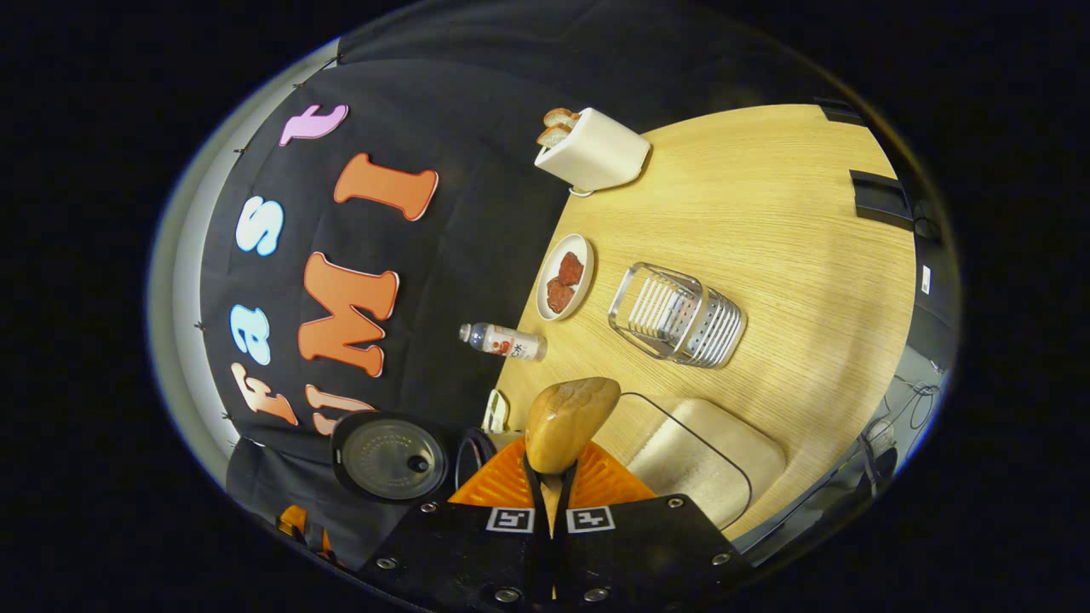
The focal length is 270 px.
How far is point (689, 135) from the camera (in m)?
0.32
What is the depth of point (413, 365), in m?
0.77
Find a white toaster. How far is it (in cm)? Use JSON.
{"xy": [593, 151], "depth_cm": 37.1}
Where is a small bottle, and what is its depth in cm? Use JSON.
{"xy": [504, 340], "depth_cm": 55.0}
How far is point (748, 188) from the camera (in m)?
0.23
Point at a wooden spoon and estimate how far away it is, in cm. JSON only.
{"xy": [567, 421], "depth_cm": 9.4}
